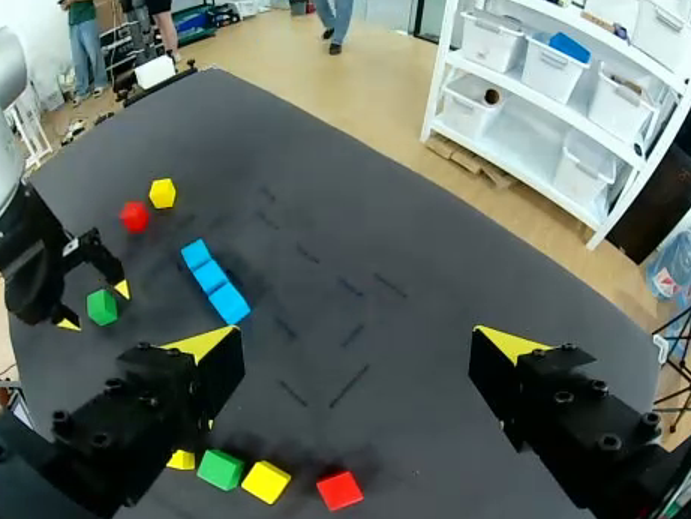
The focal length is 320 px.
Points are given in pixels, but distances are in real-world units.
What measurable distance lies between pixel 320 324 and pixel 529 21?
5.701 feet

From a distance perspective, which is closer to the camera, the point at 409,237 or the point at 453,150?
the point at 409,237

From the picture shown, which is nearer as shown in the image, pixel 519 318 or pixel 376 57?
pixel 519 318

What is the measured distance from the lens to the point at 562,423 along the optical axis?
0.162ft

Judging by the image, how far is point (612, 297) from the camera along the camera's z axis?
1.075m

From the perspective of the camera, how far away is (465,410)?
279 millimetres

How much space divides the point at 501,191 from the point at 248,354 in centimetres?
150.1

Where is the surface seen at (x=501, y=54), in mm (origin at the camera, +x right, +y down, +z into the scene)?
(656, -856, 1017)

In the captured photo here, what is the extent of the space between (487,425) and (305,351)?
0.203 m

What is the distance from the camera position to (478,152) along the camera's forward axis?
1.399 meters

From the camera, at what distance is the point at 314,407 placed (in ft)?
0.932

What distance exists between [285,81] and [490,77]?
1499mm

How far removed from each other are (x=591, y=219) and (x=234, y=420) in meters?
1.568

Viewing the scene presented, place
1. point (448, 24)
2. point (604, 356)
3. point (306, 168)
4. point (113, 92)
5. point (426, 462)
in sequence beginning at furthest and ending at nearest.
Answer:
point (113, 92)
point (448, 24)
point (306, 168)
point (604, 356)
point (426, 462)

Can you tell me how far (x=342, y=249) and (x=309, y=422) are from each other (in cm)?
20.5

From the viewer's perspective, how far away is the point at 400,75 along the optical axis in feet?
6.939

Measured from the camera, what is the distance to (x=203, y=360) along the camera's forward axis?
86 mm

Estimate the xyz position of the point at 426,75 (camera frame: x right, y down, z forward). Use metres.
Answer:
(0.627, -1.441, 2.140)

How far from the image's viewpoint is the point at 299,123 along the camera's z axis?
538 mm

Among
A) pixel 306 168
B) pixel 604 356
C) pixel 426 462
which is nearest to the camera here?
pixel 426 462

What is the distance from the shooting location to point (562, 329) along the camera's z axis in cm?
31.9

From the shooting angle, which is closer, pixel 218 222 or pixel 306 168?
pixel 218 222

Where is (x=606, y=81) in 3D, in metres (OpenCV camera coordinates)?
(0.998, -0.651, 0.757)
